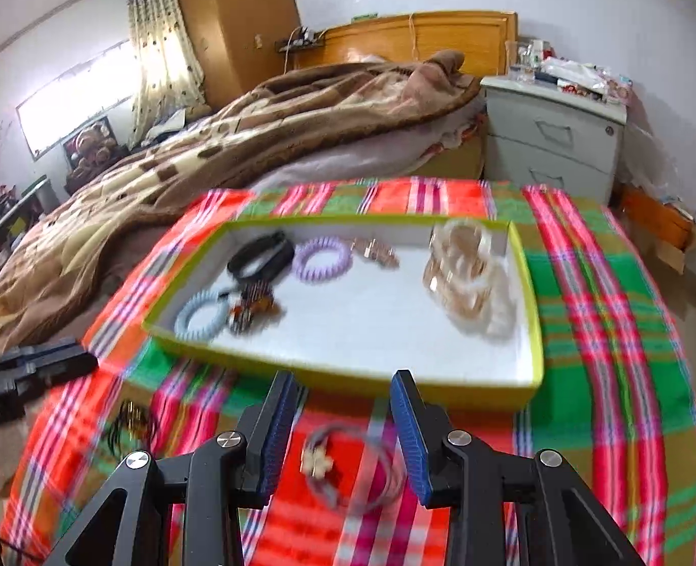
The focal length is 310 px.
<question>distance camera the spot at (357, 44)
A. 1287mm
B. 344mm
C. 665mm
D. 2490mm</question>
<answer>A.</answer>
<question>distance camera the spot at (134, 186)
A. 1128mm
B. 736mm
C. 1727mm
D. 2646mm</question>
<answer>B.</answer>
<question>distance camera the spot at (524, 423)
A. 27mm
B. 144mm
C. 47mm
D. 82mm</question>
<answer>B.</answer>
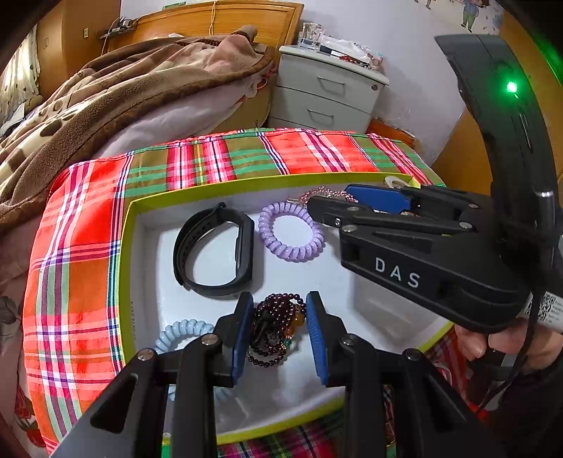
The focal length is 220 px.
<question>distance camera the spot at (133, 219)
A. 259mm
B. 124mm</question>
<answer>B.</answer>
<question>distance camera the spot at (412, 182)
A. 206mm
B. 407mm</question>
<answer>A.</answer>
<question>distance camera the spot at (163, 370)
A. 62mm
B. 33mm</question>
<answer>A.</answer>
